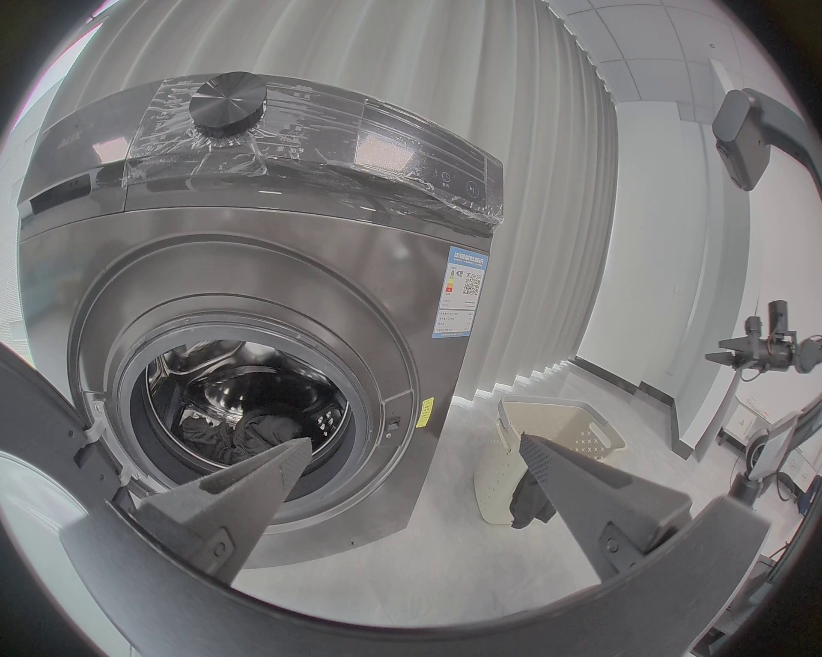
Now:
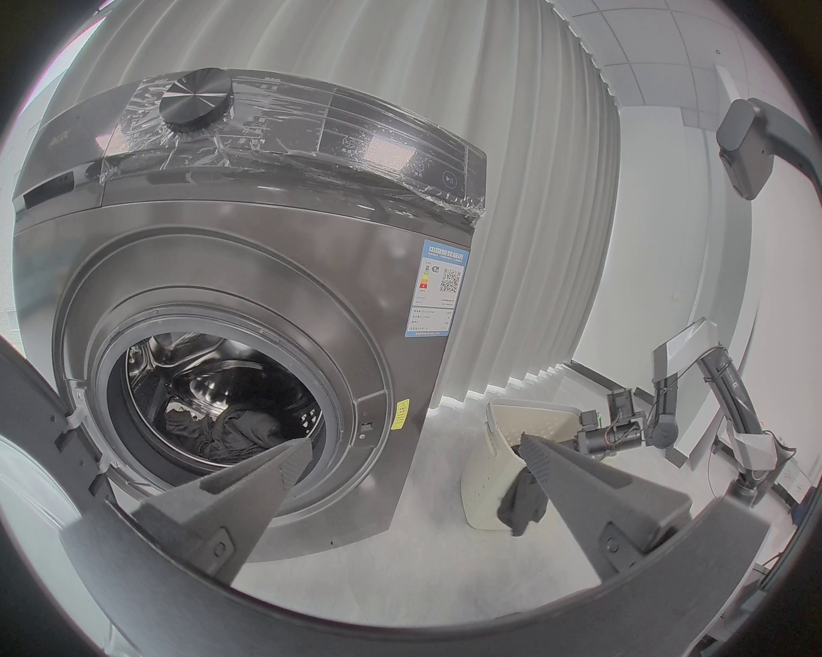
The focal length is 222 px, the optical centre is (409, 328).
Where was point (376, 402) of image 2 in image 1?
[403, 402]
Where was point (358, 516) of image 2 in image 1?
[379, 515]
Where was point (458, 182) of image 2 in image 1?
[480, 191]
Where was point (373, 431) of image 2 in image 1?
[399, 430]
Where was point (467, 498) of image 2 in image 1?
[481, 493]
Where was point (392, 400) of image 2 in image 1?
[418, 399]
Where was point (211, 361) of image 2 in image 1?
[226, 367]
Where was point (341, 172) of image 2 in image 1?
[377, 183]
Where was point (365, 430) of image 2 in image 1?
[391, 429]
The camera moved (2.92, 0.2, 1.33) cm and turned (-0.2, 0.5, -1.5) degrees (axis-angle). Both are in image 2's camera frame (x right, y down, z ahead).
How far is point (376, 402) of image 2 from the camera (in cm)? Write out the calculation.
Same point in image 1: (403, 402)
Lens distortion: small
Without the rotation = (403, 402) rotated by (0.2, -0.5, 1.5) degrees = (399, 401)
Shift in x = 399 - 376 = 23 px
Pixels from centre = 399 - 409 = -10 px
Depth = (focal length × move right - pixels from centre × move ahead) / shift = (222 × 2.92 - (-10) × 1.33) / 23 = (648.24 - (-13.3)) / 23 = 661.54 / 23 = 28.8 cm
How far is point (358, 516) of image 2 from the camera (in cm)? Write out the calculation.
Same point in image 1: (379, 515)
Lens distortion: too large to triangulate
Estimated depth ≈ 36.8 cm
